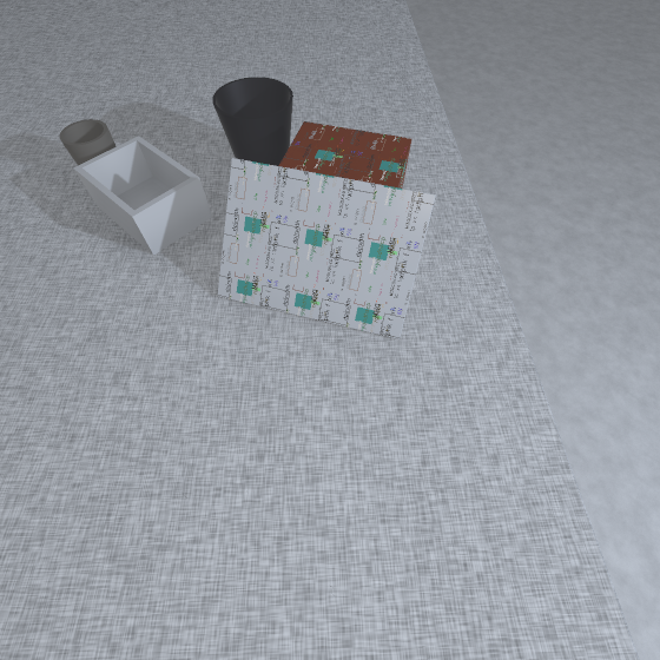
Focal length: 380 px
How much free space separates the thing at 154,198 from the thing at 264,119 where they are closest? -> 6 centimeters
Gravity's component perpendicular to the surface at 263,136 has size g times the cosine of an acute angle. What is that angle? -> 81°
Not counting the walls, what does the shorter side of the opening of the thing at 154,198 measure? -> 6 centimeters
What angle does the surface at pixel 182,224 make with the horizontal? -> 90°
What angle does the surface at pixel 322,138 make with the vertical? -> 90°
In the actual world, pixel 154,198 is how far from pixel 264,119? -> 13 centimeters
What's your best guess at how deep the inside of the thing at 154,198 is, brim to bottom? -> 4 centimeters
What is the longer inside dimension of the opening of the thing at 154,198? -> 9 centimeters
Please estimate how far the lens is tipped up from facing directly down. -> 32°
